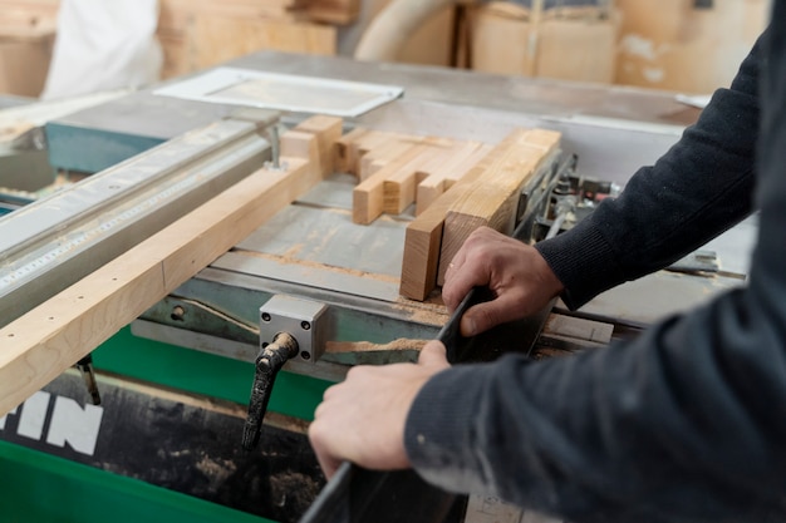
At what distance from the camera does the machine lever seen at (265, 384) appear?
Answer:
4 feet
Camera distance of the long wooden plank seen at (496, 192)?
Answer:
4 feet
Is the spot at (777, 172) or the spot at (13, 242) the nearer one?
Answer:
the spot at (777, 172)
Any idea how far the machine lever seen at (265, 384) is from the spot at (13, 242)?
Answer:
1 foot
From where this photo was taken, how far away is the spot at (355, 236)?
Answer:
5 feet
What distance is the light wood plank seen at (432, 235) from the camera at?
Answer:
4 feet
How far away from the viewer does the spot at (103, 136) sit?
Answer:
5 feet
